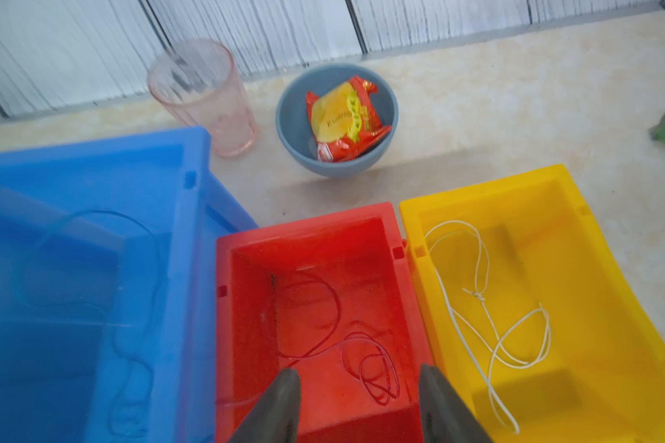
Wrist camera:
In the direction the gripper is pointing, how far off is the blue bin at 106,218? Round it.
12 cm.
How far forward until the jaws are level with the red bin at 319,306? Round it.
I'd say 11 cm.
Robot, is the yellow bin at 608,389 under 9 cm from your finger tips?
no
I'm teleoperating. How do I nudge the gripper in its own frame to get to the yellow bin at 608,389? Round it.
Shift 16 cm right, 8 cm down and 5 cm forward.
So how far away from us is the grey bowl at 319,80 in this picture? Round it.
28 cm from the camera.
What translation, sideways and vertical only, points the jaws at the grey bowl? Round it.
You'd go 5 cm left and 8 cm up.
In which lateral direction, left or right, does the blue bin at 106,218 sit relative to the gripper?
It's left for the blue bin at 106,218.
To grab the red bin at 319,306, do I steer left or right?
The answer is left.
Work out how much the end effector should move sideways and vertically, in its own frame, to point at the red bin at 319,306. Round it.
The in-plane displacement from the gripper axis to the red bin at 319,306 amounts to 4 cm left and 7 cm down.
